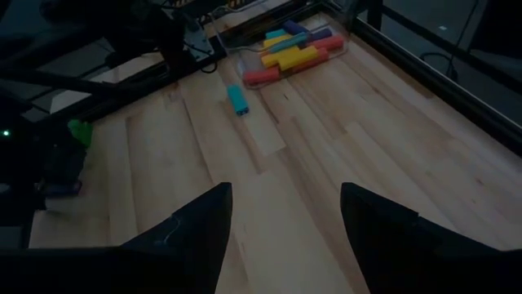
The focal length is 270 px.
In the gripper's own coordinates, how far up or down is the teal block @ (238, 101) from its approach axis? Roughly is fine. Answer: The gripper should go 4 cm down.
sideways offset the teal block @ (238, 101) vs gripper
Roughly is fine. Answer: My estimate is 6 cm to the left.
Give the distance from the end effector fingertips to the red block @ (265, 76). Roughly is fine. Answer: 45 cm from the fingertips.
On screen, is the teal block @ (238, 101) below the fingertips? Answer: Nope.
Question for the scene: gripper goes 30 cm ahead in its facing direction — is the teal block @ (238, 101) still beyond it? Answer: yep
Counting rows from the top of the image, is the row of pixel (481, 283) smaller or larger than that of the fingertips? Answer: The row number is larger for pixel (481, 283).
